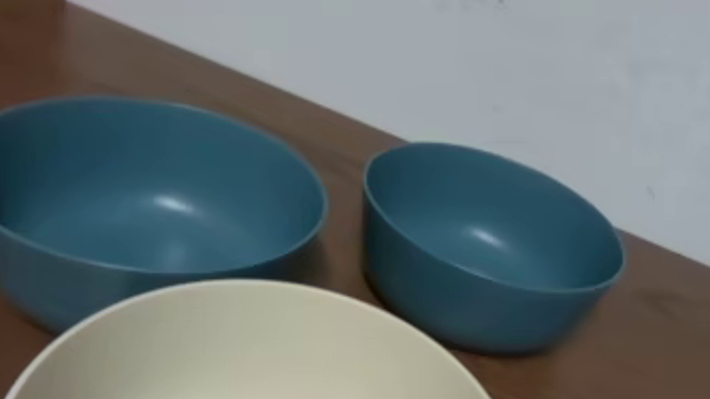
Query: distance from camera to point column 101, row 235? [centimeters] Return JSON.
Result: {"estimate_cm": 40.6}
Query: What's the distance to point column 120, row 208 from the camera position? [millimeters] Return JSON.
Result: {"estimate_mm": 424}
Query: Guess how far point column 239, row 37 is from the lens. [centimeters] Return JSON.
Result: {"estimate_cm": 66.6}
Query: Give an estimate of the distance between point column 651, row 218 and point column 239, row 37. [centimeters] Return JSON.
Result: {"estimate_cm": 40.2}
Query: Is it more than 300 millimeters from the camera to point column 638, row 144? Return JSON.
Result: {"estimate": true}
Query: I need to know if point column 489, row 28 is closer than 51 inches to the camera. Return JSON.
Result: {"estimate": true}
